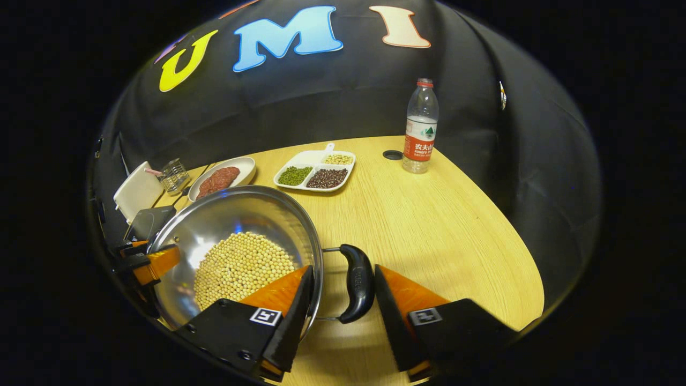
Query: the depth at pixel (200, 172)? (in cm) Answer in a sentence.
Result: The z-distance from the camera to pixel (200, 172) is 46.8 cm.
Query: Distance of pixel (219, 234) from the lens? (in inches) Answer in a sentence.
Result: Pixel (219, 234) has a depth from the camera of 8.5 in.
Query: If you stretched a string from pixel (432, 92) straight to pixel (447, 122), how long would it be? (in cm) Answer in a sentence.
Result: The 3D distance between pixel (432, 92) and pixel (447, 122) comes to 33.5 cm.
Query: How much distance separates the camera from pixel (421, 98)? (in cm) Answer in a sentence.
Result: Pixel (421, 98) is at a depth of 24.3 cm.
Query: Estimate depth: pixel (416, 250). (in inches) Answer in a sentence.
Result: The z-distance from the camera to pixel (416, 250) is 8.0 in.
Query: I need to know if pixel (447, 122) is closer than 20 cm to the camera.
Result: No.
